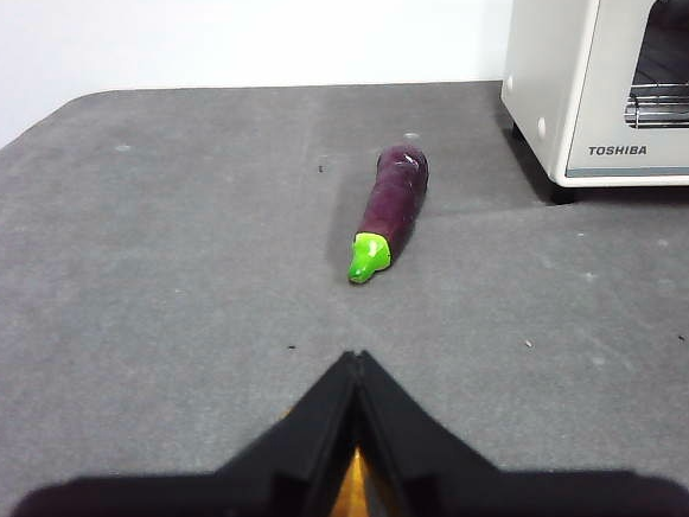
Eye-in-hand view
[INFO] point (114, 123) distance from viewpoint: 65 cm
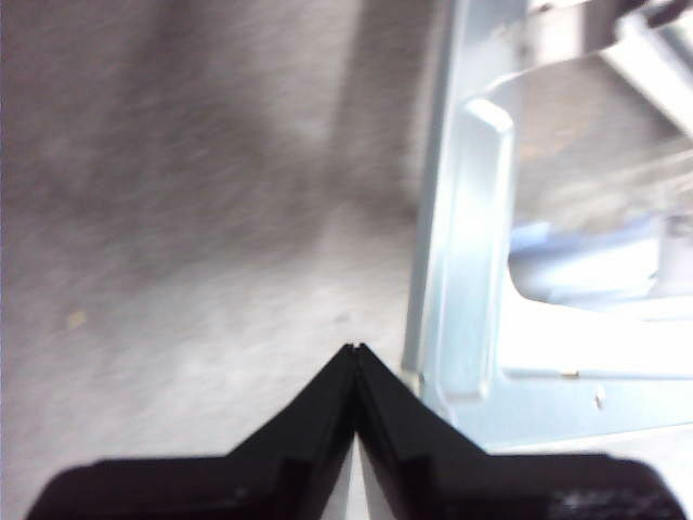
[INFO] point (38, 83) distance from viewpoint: 12 cm
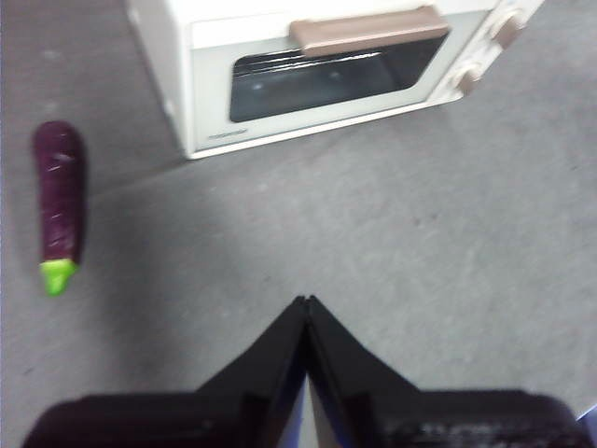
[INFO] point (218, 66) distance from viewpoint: 33 cm
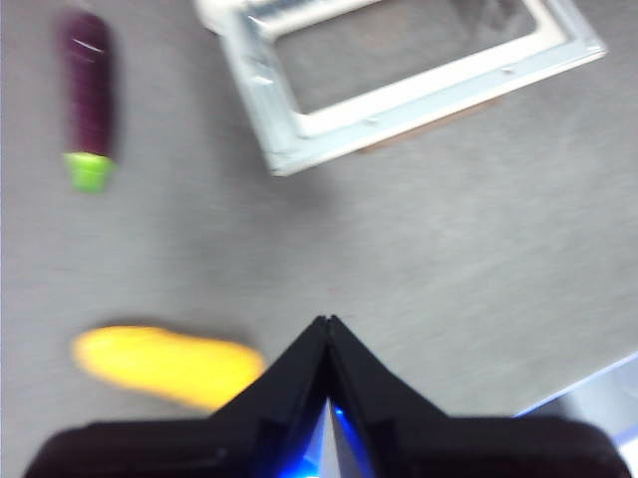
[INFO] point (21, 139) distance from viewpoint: 42 cm
